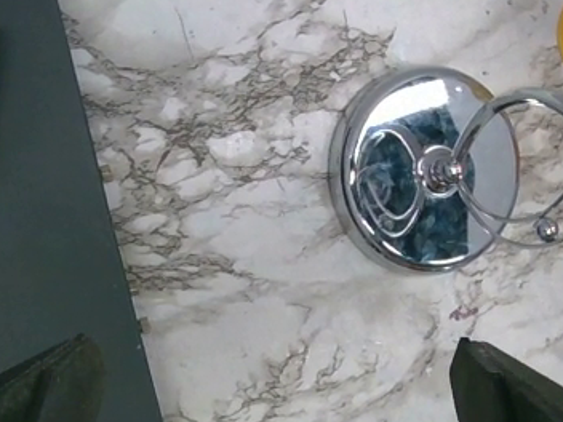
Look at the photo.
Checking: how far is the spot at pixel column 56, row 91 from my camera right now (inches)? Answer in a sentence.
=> The distance between the lens and the spot at pixel column 56, row 91 is 13.3 inches.
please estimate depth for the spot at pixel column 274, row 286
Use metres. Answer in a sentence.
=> The camera is separated from the spot at pixel column 274, row 286 by 0.422 metres.
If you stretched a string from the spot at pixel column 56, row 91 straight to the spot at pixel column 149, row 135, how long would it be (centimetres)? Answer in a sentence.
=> Measured point to point, the spot at pixel column 56, row 91 and the spot at pixel column 149, row 135 are 7.0 centimetres apart.
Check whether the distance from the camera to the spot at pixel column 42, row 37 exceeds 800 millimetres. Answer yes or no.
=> No.
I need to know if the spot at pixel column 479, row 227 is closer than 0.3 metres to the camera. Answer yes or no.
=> No.
